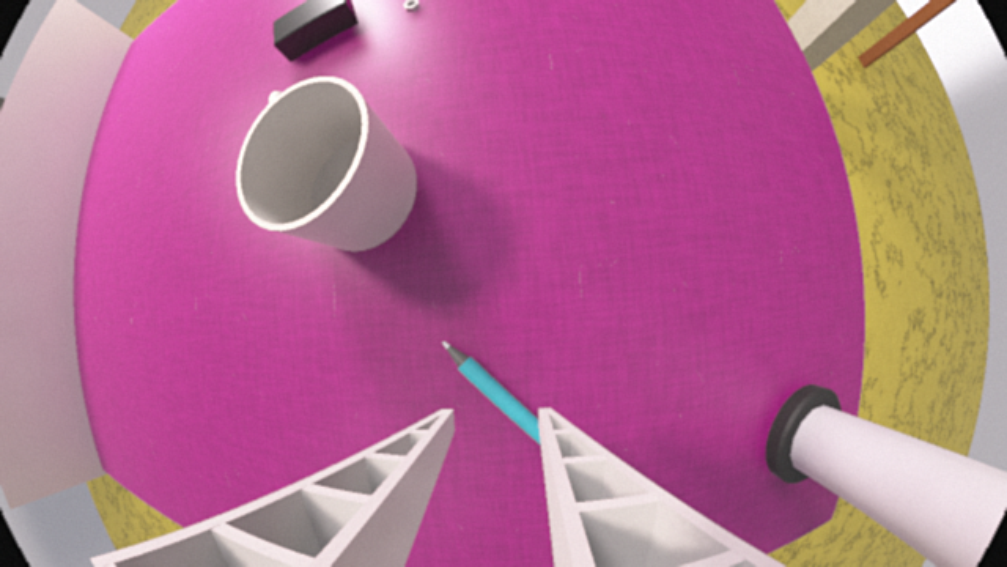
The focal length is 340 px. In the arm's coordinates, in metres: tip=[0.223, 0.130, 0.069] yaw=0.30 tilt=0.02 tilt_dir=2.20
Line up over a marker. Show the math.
Marker: pixel (496, 392)
Going straight down, the gripper lands at: (506, 369)
Gap right in the picture ≈ -0.006 m
Gap up in the picture ≈ -0.013 m
Picture right, in the arm's axes = (cos(yaw), sin(yaw)) = (cos(0.30), sin(0.30)) = (0.955, 0.296)
Picture up, in the arm's axes = (-sin(yaw), cos(yaw)) = (-0.296, 0.955)
Move = gap right · picture right + gap up · picture up = -0.006 · (0.955, 0.296) + (-0.013) · (-0.296, 0.955) = (-0.002, -0.014) m
Goal = tip + move = (0.223, 0.130) + (-0.002, -0.014) = (0.221, 0.116) m
Length of the move = √((-0.002)² + (-0.014)²) = 0.014 m
Already lined up (within 0.02 m)? 0.014 < 0.02, so yes
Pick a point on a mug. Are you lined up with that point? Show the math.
Mug: pixel (315, 163)
Going straight down, the gripper lands at: (506, 369)
Gap right in the picture ≈ -0.139 m
Gap up in the picture ≈ 0.154 m
Picture right, in the arm's axes = (cos(yaw), sin(yaw)) = (cos(0.30), sin(0.30)) = (0.955, 0.296)
Picture up, in the arm's axes = (-sin(yaw), cos(yaw)) = (-0.296, 0.955)
Move = gap right · picture right + gap up · picture up = -0.139 · (0.955, 0.296) + 0.154 · (-0.296, 0.955) = (-0.178, 0.106) m
Goal = tip + move = (0.223, 0.130) + (-0.178, 0.106) = (0.045, 0.236) m
Length of the move = √((-0.178)² + 0.106²) = 0.207 m
Lined up (within 0.02 m)? 0.207 ≥ 0.02, so no
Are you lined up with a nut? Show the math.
Nut: pixel (411, 5)
Going straight down, the gripper lands at: (506, 369)
Gap right in the picture ≈ -0.077 m
Gap up in the picture ≈ 0.321 m
Picture right, in the arm's axes = (cos(yaw), sin(yaw)) = (cos(0.30), sin(0.30)) = (0.955, 0.296)
Picture up, in the arm's axes = (-sin(yaw), cos(yaw)) = (-0.296, 0.955)
Move = gap right · picture right + gap up · picture up = -0.077 · (0.955, 0.296) + 0.321 · (-0.296, 0.955) = (-0.169, 0.284) m
Goal = tip + move = (0.223, 0.130) + (-0.169, 0.284) = (0.054, 0.414) m
Length of the move = √((-0.169)² + 0.284²) = 0.330 m
Lined up (within 0.02 m)? 0.330 ≥ 0.02, so no
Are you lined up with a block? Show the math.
Block: pixel (312, 25)
Going straight down, the gripper lands at: (506, 369)
Gap right in the picture ≈ -0.165 m
Gap up in the picture ≈ 0.297 m
Picture right, in the arm's axes = (cos(yaw), sin(yaw)) = (cos(0.30), sin(0.30)) = (0.955, 0.296)
Picture up, in the arm's axes = (-sin(yaw), cos(yaw)) = (-0.296, 0.955)
Move = gap right · picture right + gap up · picture up = -0.165 · (0.955, 0.296) + 0.297 · (-0.296, 0.955) = (-0.245, 0.235) m
Goal = tip + move = (0.223, 0.130) + (-0.245, 0.235) = (-0.022, 0.365) m
Length of the move = √((-0.245)² + 0.235²) = 0.339 m
Lined up (within 0.02 m)? 0.339 ≥ 0.02, so no
